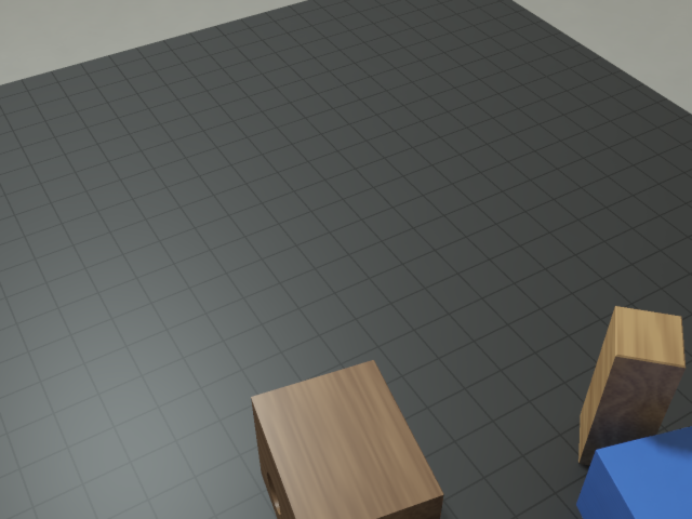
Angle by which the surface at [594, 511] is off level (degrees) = 90 deg
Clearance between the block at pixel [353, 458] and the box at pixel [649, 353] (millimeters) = 104 mm
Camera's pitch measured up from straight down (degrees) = 46 deg
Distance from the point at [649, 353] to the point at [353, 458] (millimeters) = 155 mm
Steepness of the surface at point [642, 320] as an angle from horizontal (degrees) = 0 deg
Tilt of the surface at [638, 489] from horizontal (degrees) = 0 deg
